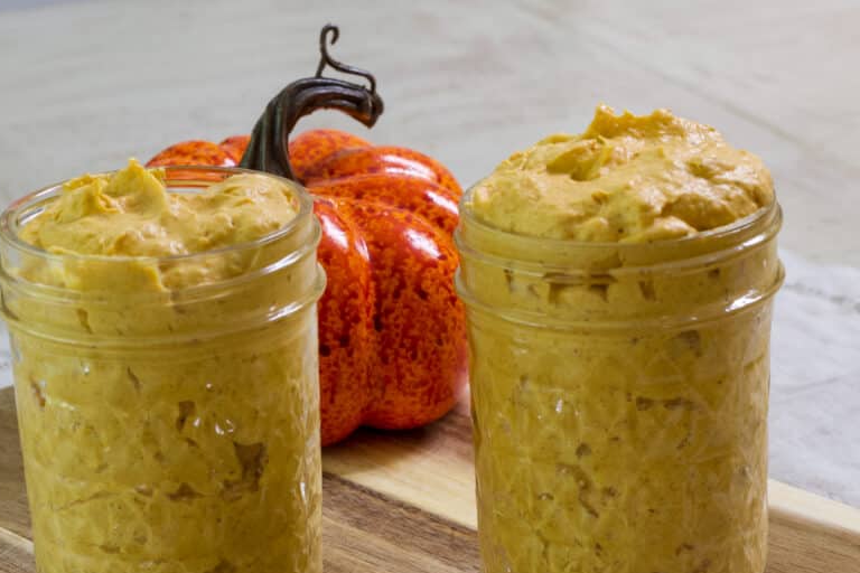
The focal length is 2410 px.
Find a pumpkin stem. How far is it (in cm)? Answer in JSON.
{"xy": [306, 104], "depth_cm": 65.9}
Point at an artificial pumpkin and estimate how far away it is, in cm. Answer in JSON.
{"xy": [365, 253], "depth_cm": 66.0}
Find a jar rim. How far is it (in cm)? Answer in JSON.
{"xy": [610, 249], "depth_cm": 48.8}
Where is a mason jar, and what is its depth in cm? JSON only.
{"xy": [171, 439], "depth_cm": 50.6}
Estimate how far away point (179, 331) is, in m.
0.495
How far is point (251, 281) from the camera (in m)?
0.498
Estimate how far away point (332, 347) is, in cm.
65.7
